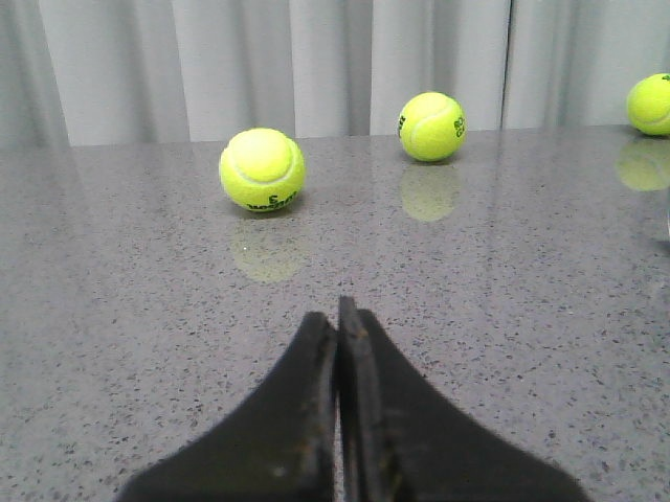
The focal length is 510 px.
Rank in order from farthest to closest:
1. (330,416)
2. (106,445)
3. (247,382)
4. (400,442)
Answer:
(247,382)
(106,445)
(330,416)
(400,442)

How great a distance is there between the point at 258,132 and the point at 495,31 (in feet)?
1.158

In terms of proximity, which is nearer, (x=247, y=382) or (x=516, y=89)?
(x=247, y=382)

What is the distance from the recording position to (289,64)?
62.4 cm

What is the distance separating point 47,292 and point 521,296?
0.286m

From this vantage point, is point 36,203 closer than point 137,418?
No

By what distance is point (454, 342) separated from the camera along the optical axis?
0.832 ft

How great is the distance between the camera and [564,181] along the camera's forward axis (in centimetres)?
45.6

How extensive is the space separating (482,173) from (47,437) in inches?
15.90

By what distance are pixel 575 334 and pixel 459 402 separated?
0.080 m

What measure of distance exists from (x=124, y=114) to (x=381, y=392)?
2.167 ft

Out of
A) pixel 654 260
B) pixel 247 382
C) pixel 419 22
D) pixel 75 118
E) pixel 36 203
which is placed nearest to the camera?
pixel 247 382

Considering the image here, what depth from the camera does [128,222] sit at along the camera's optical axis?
0.425 meters

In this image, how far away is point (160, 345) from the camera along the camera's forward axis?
0.265 m

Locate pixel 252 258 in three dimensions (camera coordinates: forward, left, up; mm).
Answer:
(350, 57, -21)

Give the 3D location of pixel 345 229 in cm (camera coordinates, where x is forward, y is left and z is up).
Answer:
(38.7, -0.8, -0.1)

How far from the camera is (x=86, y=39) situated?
2.011 ft

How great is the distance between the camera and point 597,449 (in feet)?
0.626

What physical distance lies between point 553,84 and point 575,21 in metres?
0.074

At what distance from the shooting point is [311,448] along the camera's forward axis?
0.214 ft

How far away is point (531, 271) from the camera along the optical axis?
0.314m

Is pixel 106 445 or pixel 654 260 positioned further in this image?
pixel 654 260

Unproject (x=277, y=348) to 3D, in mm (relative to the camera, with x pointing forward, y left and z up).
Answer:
(257, 29, -61)
